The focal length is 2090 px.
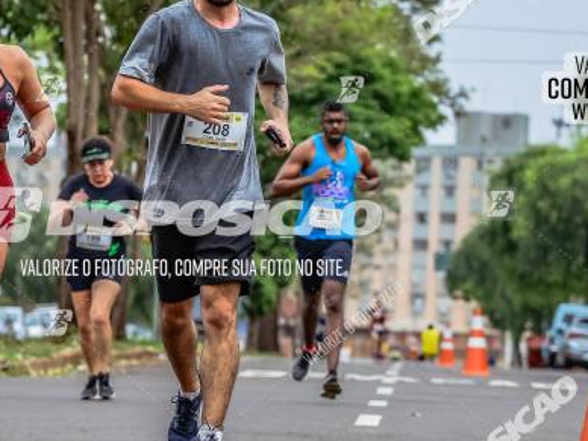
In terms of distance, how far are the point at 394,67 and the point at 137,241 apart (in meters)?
11.2

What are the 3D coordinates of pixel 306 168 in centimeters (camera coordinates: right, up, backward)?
(10, 39, -1580)

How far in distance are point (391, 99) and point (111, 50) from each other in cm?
1165

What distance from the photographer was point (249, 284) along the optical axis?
8.66m

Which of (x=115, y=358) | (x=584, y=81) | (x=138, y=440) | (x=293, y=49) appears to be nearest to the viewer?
(x=138, y=440)

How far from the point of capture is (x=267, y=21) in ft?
29.1

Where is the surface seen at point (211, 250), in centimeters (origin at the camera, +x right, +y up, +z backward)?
(-33, -12, -827)

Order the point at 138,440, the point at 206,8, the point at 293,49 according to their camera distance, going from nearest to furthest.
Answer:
the point at 206,8 → the point at 138,440 → the point at 293,49

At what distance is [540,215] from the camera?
7139 centimetres

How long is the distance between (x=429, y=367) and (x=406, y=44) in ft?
46.8

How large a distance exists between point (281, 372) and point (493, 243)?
49.4 m

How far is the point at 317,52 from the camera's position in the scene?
150 ft

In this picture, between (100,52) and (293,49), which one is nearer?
(100,52)

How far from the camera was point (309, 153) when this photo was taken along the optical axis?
51.6 feet

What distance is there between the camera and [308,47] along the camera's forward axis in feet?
149

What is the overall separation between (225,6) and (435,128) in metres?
39.0

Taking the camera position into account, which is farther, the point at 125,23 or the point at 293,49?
the point at 293,49

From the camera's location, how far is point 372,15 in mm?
46085

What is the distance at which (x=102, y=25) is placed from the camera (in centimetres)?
3580

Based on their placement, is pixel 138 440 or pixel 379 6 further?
pixel 379 6

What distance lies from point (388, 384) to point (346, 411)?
24.0 feet

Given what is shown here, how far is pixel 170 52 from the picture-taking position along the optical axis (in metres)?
8.64

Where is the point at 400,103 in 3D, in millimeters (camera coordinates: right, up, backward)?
(2361, 2583, -46436)
